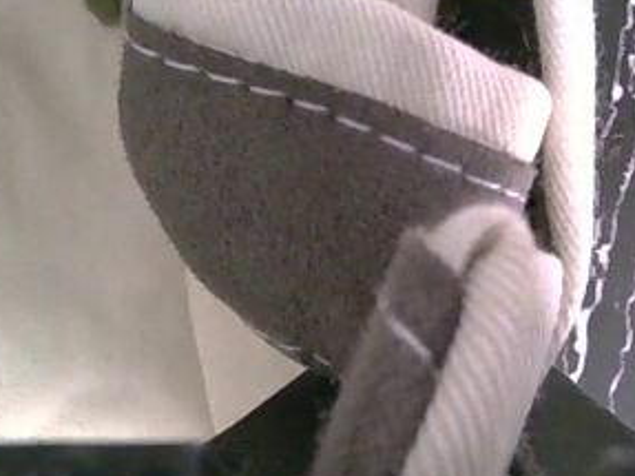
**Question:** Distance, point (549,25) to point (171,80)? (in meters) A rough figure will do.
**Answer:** 0.05 meters.

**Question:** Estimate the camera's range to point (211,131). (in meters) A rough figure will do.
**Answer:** 0.10 meters.

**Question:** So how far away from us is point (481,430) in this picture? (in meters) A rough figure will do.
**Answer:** 0.07 meters.

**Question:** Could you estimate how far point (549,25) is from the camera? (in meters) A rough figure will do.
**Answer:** 0.10 meters.

